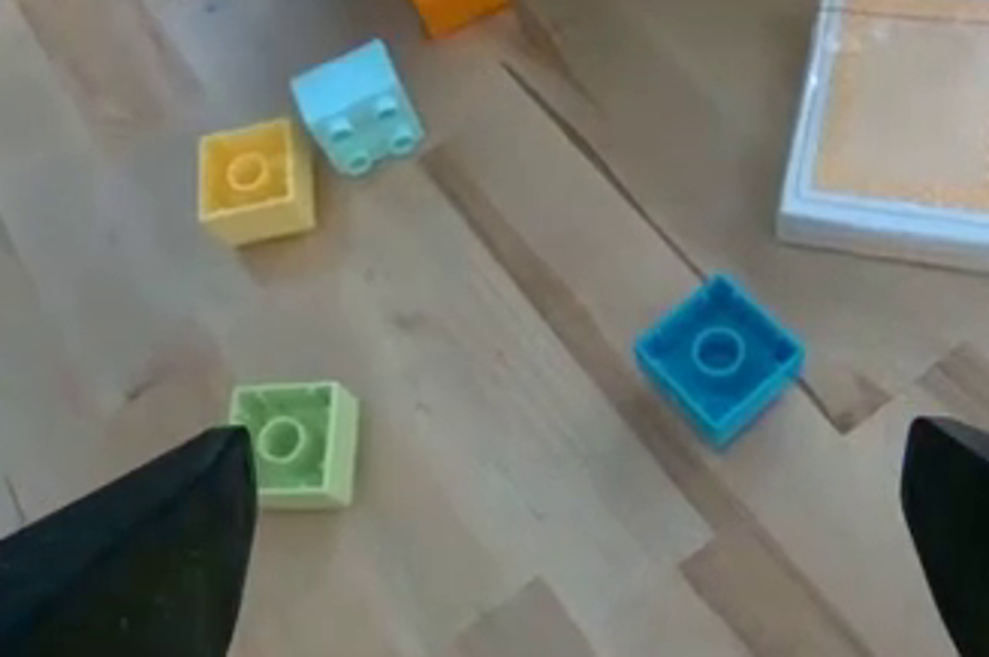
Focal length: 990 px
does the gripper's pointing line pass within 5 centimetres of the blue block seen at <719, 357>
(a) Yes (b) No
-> b
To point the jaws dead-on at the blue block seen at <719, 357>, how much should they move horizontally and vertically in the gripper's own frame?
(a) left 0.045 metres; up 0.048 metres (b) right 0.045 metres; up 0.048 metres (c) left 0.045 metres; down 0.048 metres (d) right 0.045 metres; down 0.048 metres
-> d
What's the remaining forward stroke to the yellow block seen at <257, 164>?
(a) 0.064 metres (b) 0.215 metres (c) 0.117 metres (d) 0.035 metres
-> b
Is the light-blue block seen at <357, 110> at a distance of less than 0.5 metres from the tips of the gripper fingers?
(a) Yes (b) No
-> a
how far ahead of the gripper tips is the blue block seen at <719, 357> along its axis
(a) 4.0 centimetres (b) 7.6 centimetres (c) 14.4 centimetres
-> c
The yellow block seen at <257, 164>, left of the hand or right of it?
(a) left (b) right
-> a
